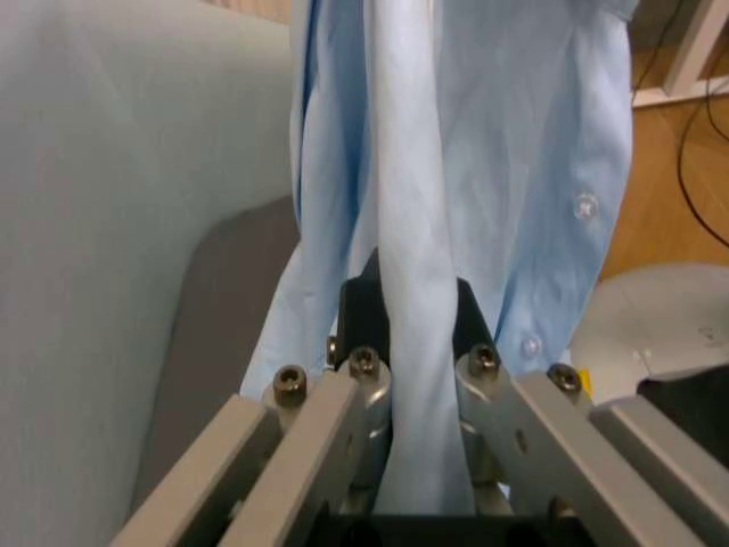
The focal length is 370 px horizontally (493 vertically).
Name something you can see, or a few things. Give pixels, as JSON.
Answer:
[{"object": "shirt", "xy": [514, 137]}]

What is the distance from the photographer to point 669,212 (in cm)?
103.9

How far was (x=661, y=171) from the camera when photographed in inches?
43.35

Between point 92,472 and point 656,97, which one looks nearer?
point 92,472

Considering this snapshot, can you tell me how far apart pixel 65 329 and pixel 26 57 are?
265mm

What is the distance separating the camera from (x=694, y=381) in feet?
2.031

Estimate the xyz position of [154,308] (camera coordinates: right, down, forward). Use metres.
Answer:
(-0.350, 0.040, 0.619)

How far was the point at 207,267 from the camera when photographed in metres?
0.700

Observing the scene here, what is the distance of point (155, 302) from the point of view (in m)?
0.624

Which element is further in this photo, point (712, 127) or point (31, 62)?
point (712, 127)

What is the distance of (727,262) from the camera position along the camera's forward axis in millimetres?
930

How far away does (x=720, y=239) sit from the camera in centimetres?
96.4

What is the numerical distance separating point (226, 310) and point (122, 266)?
0.163 metres

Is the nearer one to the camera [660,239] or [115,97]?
[115,97]

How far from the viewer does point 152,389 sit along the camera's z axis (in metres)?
0.589

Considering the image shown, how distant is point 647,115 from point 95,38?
1488 mm

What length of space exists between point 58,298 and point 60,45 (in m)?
0.271

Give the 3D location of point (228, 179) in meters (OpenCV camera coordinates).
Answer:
(-0.251, -0.137, 0.692)
